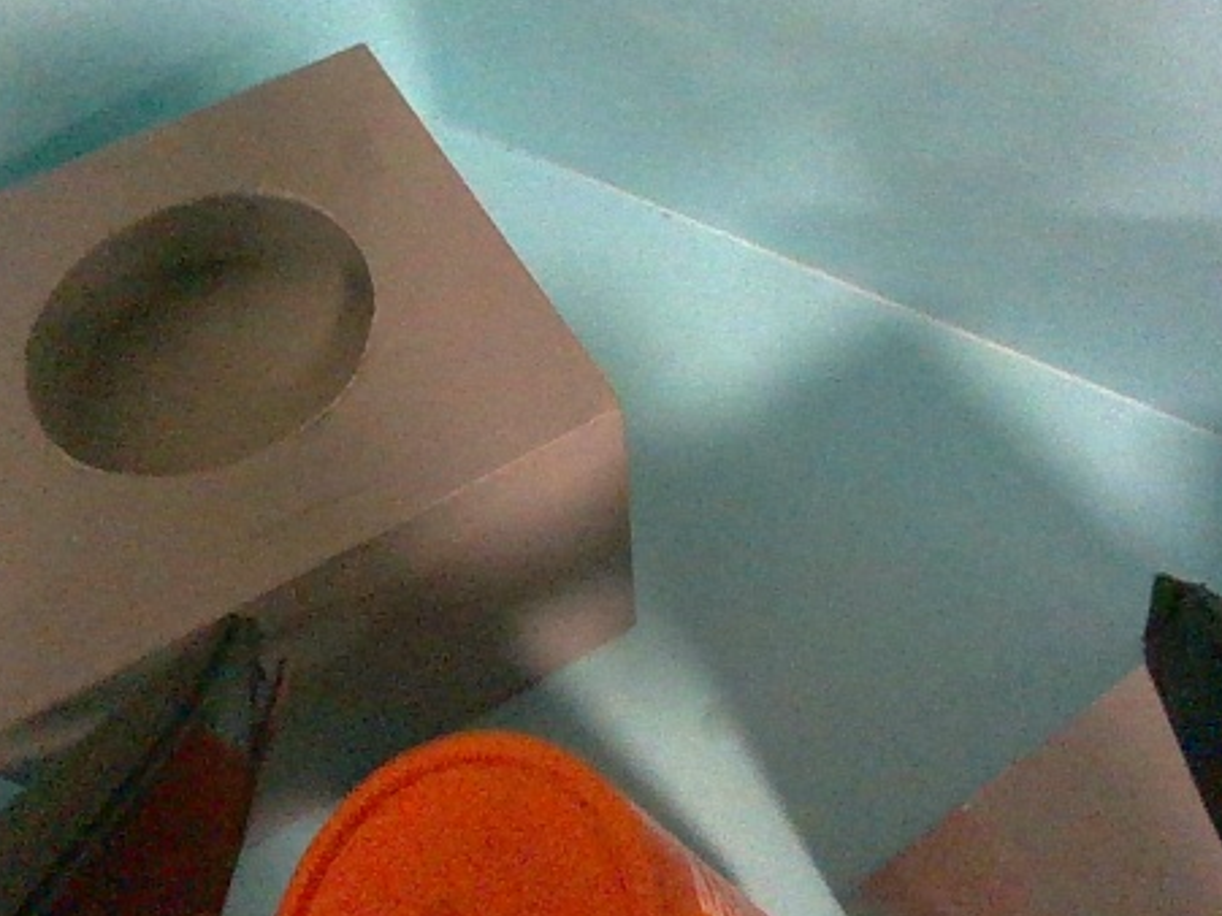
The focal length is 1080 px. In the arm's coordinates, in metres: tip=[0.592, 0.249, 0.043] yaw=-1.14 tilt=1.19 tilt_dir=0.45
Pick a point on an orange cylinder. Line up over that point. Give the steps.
Orange cylinder: pixel (483, 882)
Spot straight below the gripper: (637, 902)
Offset right in the image ≈ -0.016 m
Offset up in the image ≈ -0.019 m
Image right, in the arm's axes = (cos(yaw), sin(yaw)) = (cos(-1.14), sin(-1.14)) = (0.418, -0.909)
Image up, in the arm's axes = (-sin(yaw), cos(yaw)) = (0.909, 0.418)
Move = offset right · image right + offset up · image up = -0.016 · (0.418, -0.909) + (-0.019) · (0.909, 0.418) = (-0.024, 0.007) m
New position = tip + move = (0.592, 0.249) + (-0.024, 0.007) = (0.568, 0.256) m
Length of the move = √((-0.024)² + 0.007²) = 0.025 m
Lined up before the move (within 0.02 m)? 0.025 ≥ 0.02, so no
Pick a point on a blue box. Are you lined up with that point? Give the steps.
Blue box: pixel (979, 220)
Spot straight below the gripper: (637, 902)
Offset right in the image ≈ 0.074 m
Offset up in the image ≈ 0.121 m
Image right, in the arm's axes = (cos(yaw), sin(yaw)) = (cos(-1.14), sin(-1.14)) = (0.418, -0.909)
Image up, in the arm's axes = (-sin(yaw), cos(yaw)) = (0.909, 0.418)
Move = offset right · image right + offset up · image up = 0.074 · (0.418, -0.909) + 0.121 · (0.909, 0.418) = (0.141, -0.017) m
New position = tip + move = (0.592, 0.249) + (0.141, -0.017) = (0.733, 0.232) m
Length of the move = √(0.141² + (-0.017)²) = 0.142 m
Lined up (within 0.02 m)? 0.142 ≥ 0.02, so no
